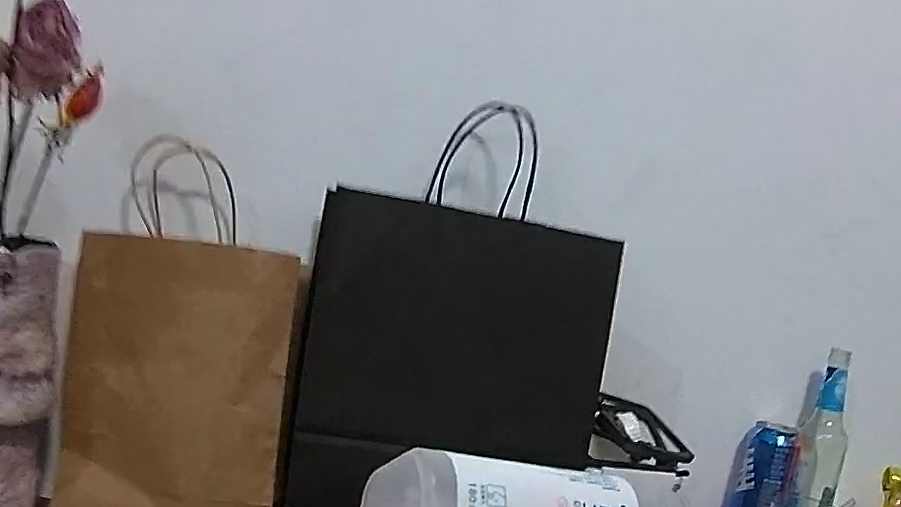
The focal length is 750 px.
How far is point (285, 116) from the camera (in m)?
0.636
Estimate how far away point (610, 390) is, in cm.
76.5
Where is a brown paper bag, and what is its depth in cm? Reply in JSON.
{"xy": [179, 337], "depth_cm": 58.7}
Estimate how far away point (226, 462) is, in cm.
59.1
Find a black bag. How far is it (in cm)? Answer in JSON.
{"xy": [451, 328], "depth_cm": 59.8}
